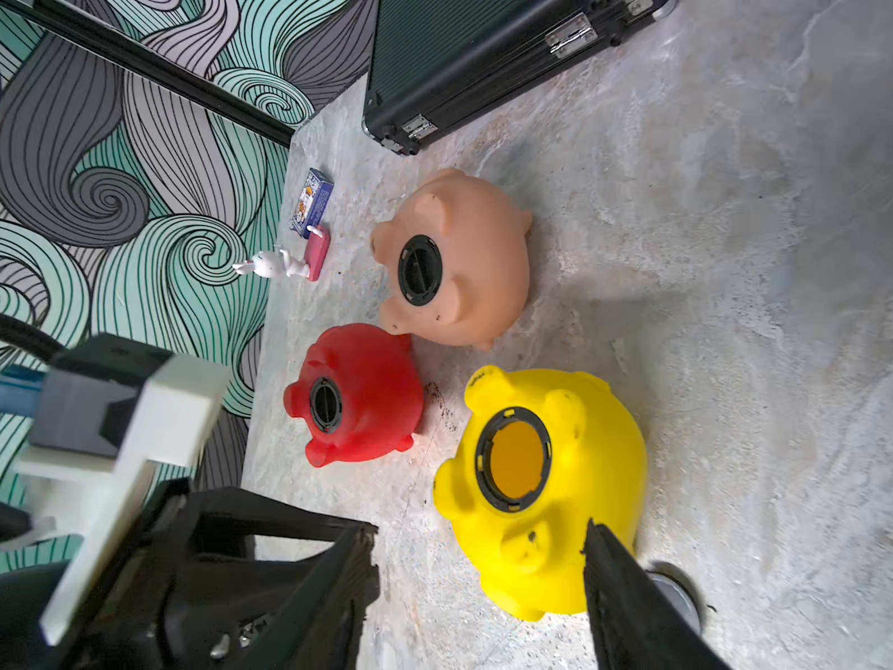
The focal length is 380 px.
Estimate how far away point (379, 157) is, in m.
0.497
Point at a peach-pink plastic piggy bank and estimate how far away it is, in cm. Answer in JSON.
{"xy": [451, 247], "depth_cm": 23.2}
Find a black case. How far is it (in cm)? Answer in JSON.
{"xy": [458, 54], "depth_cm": 30.9}
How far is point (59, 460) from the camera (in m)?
0.123
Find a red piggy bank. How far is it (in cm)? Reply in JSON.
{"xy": [354, 394], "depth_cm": 29.7}
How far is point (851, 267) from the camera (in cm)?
18.1
